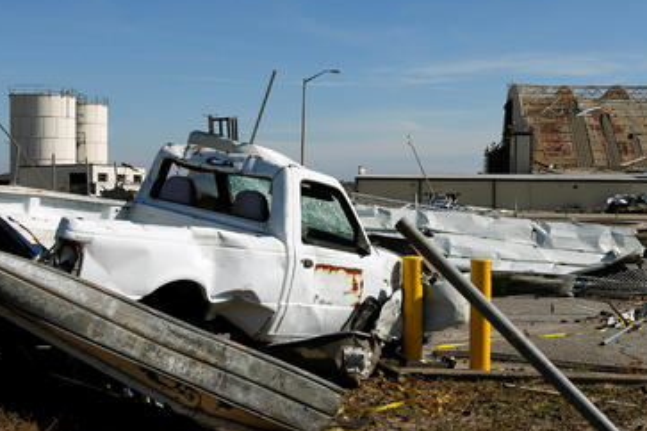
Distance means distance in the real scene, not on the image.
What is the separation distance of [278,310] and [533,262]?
29.8 ft

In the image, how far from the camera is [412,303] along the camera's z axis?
789cm

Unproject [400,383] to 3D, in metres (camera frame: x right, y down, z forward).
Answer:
(0.65, 1.42, 7.19)

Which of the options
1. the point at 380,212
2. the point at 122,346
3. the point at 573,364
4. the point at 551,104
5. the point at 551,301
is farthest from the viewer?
the point at 551,104

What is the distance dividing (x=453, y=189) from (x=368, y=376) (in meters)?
40.2

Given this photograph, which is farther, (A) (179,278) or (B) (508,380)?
(B) (508,380)

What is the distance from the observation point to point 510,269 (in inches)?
558

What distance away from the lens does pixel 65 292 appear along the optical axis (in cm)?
455

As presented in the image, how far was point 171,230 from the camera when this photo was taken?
5.52 metres

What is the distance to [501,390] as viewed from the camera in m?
6.89

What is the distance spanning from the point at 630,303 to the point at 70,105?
5450 cm

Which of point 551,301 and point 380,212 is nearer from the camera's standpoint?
point 551,301

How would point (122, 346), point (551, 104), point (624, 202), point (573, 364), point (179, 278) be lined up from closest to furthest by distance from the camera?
point (122, 346), point (179, 278), point (573, 364), point (624, 202), point (551, 104)

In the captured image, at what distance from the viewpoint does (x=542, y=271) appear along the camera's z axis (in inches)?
558

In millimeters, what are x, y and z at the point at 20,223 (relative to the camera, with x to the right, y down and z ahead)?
(-2371, 65, 6870)

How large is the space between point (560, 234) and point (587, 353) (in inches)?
261

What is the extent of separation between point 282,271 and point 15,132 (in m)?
58.6

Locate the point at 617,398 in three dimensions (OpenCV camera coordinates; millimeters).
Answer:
(2312, 1437, 6619)

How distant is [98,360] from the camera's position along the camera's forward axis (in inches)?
186

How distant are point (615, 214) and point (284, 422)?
130 ft

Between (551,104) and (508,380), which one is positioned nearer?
(508,380)

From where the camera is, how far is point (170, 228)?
18.2 feet

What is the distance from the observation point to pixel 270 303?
6.12m
